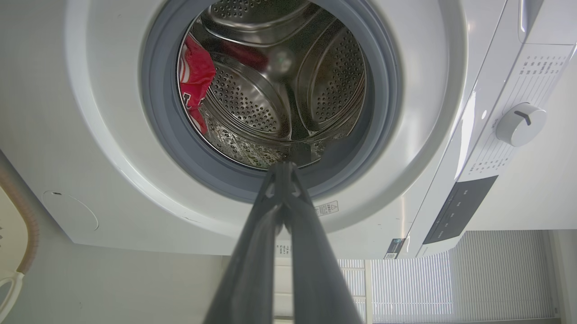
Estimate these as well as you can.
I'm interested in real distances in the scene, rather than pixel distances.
Input: How far is pixel (x=90, y=204) located from pixel (x=66, y=108)?
Output: ~0.193m.
Input: What's the distance to pixel (x=378, y=248) from the camera position?
Output: ~0.425m.
Input: Is the camera more than 0.3m away from pixel (x=117, y=180)?
Output: Yes.
Input: What's the additional depth of pixel (x=236, y=90) compared with pixel (x=43, y=16)?
Output: ~0.454m.
Input: Which has more distance from the camera: pixel (x=264, y=78) or pixel (x=90, y=204)?
Output: Pixel (x=264, y=78).
Input: I'd like the distance from the camera to pixel (x=66, y=108).
Output: ~0.295m.
